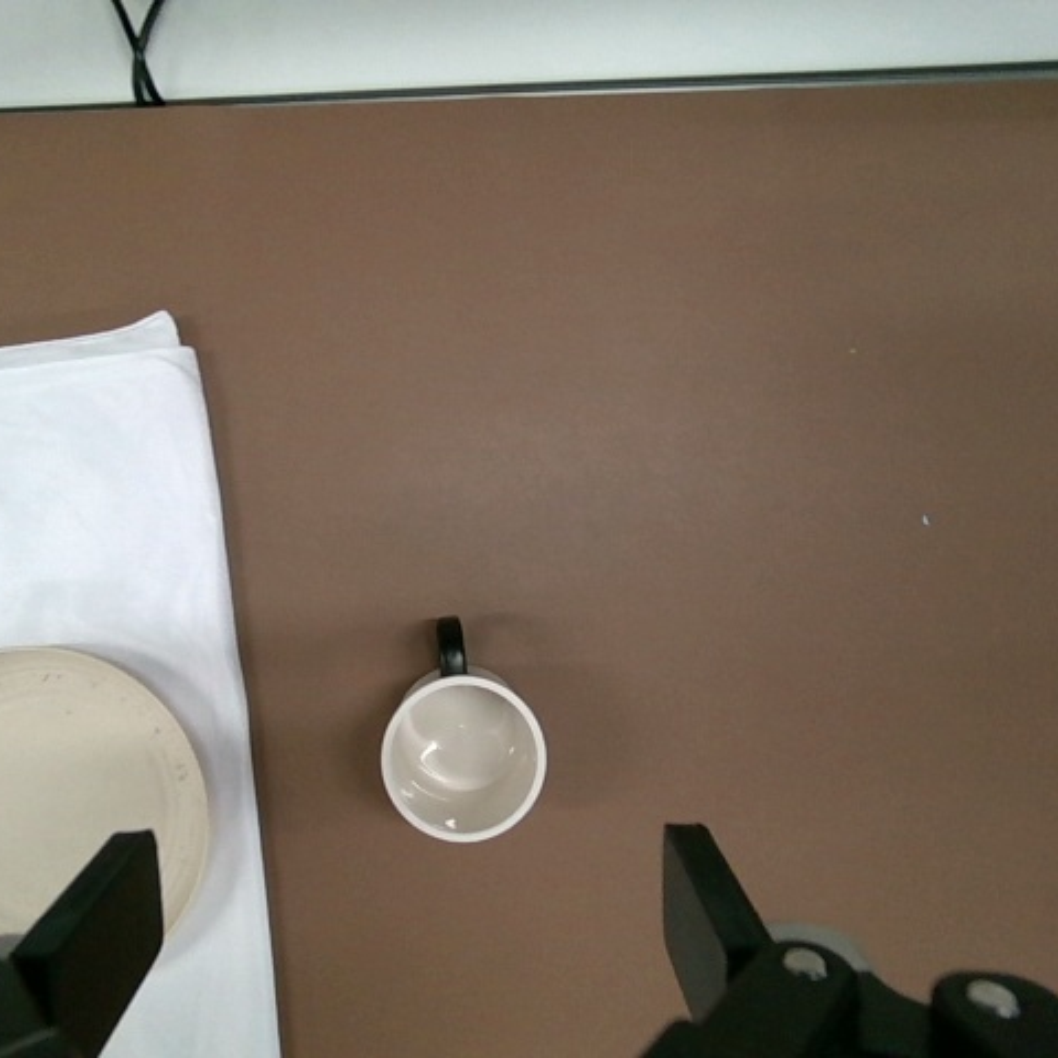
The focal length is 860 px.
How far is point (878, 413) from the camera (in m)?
0.585
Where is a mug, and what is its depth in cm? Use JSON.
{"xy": [466, 748], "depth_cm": 57.0}
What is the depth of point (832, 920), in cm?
57.7
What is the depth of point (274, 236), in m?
0.577
